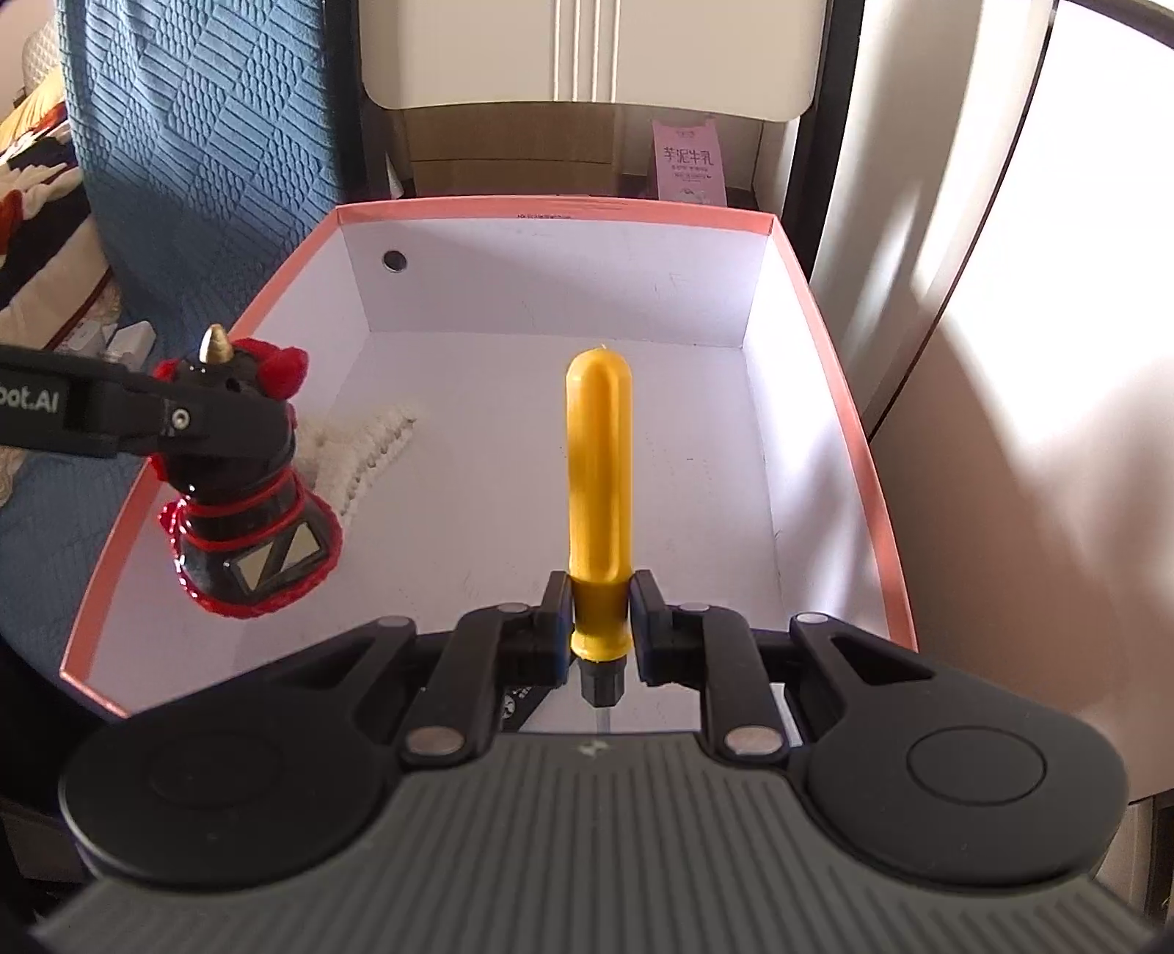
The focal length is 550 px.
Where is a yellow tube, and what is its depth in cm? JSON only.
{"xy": [596, 376], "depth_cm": 10.9}
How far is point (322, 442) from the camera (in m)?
0.299
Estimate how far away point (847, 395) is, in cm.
22.0
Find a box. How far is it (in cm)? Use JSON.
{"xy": [756, 492], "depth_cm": 32.8}
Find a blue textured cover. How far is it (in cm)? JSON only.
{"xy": [197, 104], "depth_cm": 28.7}
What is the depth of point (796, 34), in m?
0.251
